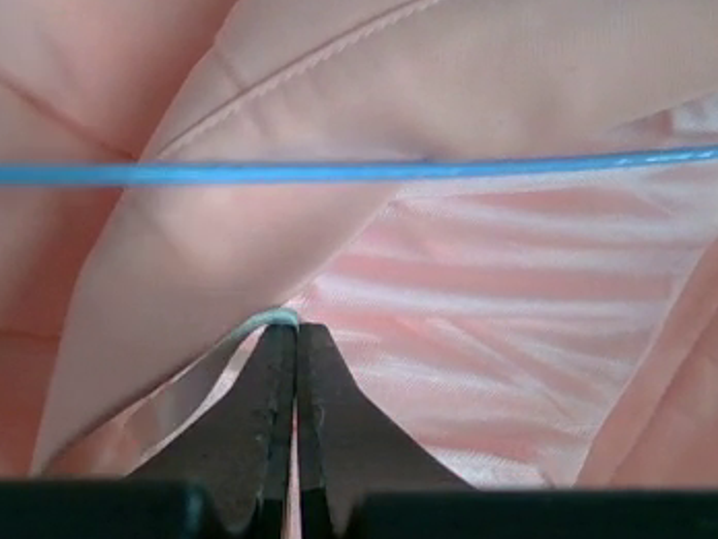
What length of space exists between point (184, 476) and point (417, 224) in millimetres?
144

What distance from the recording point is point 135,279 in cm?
14.5

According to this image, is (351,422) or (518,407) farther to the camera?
(518,407)

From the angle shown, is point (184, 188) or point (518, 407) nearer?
point (184, 188)

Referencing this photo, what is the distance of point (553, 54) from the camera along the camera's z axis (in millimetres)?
151

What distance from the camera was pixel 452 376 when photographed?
23.8cm

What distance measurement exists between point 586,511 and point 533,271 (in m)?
0.21

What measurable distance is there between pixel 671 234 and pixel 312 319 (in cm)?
12.3

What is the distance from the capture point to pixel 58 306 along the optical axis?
0.17m

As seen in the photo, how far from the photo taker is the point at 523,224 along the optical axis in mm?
233

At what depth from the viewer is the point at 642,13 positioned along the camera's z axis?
15.4 centimetres

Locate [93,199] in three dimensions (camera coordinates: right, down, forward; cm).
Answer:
(-5.6, -1.5, 16.6)

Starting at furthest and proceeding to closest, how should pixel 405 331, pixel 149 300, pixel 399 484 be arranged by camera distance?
pixel 405 331
pixel 149 300
pixel 399 484

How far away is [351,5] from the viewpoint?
0.15 meters

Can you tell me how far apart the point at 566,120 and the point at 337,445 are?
0.303 ft

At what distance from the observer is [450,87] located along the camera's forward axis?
14.8 centimetres

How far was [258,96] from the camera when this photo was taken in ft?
0.47

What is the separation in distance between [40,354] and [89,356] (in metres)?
0.03

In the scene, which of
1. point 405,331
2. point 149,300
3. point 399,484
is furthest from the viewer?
point 405,331

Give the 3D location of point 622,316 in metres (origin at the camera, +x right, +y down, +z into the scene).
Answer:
(0.084, 0.015, 0.265)

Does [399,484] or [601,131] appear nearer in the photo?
[399,484]

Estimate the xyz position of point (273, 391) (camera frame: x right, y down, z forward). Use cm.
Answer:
(-1.2, 1.6, 10.9)

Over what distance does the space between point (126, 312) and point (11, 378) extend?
3.8 centimetres
